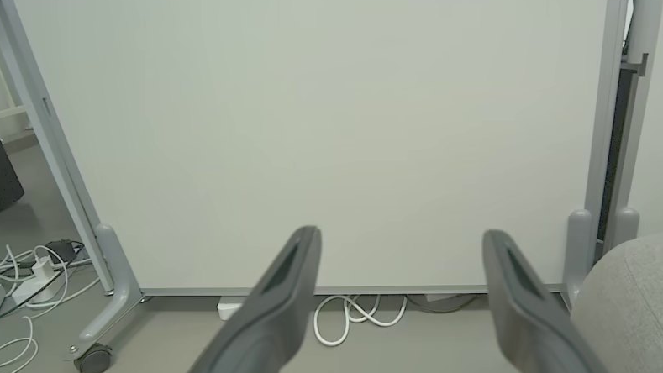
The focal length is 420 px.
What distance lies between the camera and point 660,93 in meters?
0.564

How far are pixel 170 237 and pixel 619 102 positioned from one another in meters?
0.886

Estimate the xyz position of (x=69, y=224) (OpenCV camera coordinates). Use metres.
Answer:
(-1.014, 0.155, 1.773)

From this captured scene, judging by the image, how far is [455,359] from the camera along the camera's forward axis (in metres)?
0.715

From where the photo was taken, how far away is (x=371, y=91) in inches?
27.10

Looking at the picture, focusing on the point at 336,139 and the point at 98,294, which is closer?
the point at 336,139

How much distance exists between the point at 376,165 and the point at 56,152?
0.631 m

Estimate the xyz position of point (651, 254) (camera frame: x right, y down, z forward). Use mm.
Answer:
(325, 68, 365)

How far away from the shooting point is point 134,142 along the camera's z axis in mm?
845

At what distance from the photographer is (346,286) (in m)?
0.857

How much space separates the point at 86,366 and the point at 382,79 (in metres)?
0.786

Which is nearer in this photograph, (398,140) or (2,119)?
(398,140)

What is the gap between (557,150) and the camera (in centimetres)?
64.1

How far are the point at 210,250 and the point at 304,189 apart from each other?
0.265 m

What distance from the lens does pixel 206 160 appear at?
82.1cm

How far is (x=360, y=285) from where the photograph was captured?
0.847 metres

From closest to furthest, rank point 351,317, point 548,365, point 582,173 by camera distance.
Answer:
point 548,365
point 582,173
point 351,317

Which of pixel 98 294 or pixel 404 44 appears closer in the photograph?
pixel 404 44

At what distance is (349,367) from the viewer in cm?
75.4

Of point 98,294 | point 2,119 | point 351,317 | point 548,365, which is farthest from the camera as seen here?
point 2,119

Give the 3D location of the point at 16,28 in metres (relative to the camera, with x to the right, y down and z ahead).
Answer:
(-0.541, -0.271, 0.813)

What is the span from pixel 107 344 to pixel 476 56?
95.3 centimetres

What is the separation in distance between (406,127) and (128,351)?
74.6 cm
